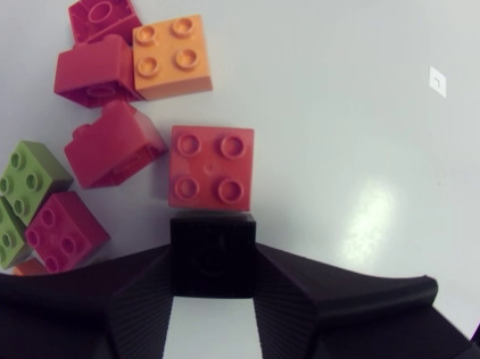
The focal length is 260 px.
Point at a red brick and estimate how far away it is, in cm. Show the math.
Position in the image: (212, 166)
Edges: (169, 165), (252, 170)
Apparent size = sqrt((252 - 169)**2 + (170 - 165)**2) = 83 px
Physical size ~ 3.1 cm
Depth = focal length * physical size / apparent size = 260 * 3.1 / 83 = 9.7 cm
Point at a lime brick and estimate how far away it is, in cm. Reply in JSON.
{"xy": [16, 200], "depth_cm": 10.2}
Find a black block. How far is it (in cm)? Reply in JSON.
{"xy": [212, 253], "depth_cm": 9.1}
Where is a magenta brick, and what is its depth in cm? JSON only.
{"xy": [67, 231], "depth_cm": 10.1}
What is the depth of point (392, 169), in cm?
11.0
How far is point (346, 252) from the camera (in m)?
0.113
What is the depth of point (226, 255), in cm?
9.1
